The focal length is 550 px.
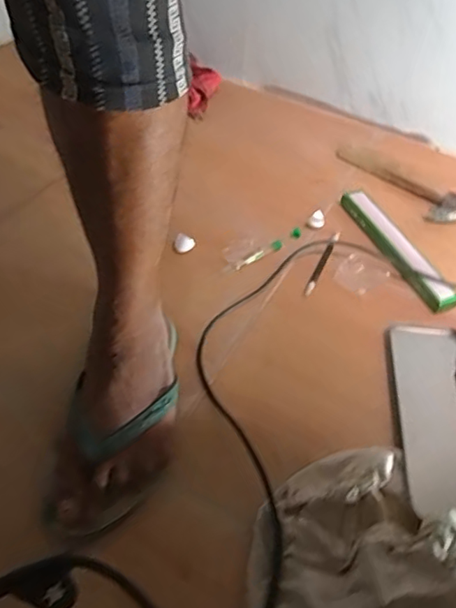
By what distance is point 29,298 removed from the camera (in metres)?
0.732

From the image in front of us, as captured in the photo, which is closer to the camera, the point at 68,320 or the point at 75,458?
the point at 75,458

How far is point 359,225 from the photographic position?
0.851 meters

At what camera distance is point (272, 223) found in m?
0.861

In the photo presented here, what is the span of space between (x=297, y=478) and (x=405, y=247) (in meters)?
0.395

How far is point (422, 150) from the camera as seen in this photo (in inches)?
40.39

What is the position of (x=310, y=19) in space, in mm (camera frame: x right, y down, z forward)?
(152, -521, 984)

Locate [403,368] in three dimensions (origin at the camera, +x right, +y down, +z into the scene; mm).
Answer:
(219, 79, 672)

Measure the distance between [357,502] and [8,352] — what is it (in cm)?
43.3

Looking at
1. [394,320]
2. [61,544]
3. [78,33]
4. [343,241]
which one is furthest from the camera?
[343,241]

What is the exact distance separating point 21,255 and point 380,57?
698 mm

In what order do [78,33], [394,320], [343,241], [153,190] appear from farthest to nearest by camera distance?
[343,241] > [394,320] > [153,190] > [78,33]

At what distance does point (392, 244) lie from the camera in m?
0.806

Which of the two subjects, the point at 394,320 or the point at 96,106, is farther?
the point at 394,320

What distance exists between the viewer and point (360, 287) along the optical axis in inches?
29.69

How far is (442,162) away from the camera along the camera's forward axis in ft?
3.295

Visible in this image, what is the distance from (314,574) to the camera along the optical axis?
507 mm

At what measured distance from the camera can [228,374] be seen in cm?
66.9

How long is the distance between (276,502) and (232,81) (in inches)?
33.74

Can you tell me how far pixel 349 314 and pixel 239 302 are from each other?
0.150 meters

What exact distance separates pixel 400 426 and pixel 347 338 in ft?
0.466

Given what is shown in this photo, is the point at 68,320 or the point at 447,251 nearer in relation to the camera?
the point at 68,320

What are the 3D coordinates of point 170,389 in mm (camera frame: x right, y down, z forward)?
(-61, 93, 620)
